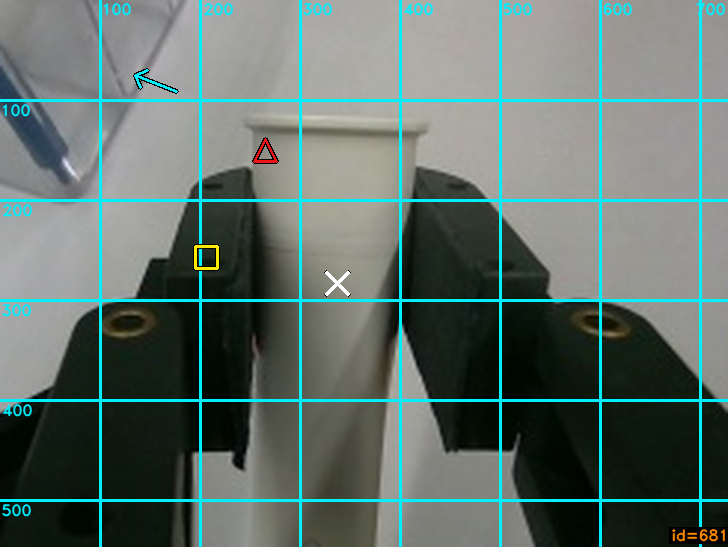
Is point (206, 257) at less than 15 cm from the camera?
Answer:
Yes.
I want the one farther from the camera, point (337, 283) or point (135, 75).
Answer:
Point (135, 75).
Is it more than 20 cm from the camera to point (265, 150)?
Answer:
No.
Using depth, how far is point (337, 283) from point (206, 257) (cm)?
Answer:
2.1 cm.
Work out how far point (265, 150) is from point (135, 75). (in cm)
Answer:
15.6 cm.
